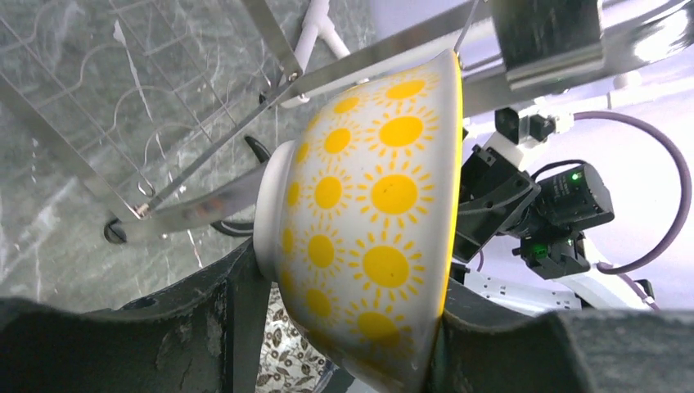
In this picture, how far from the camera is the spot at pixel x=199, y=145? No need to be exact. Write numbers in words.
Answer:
forty-one centimetres
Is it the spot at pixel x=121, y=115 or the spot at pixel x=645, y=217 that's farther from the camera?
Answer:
the spot at pixel x=645, y=217
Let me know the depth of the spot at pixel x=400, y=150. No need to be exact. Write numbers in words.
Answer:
nine centimetres
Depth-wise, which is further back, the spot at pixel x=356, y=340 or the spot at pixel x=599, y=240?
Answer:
the spot at pixel x=599, y=240
